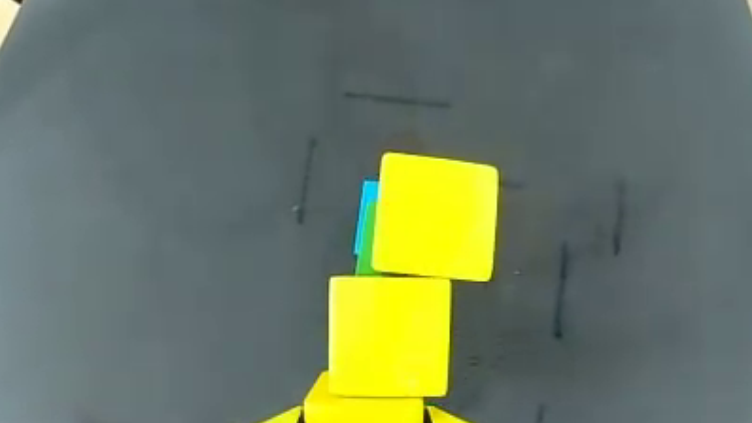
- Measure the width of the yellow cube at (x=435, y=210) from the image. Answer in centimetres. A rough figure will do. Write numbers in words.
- Three centimetres.
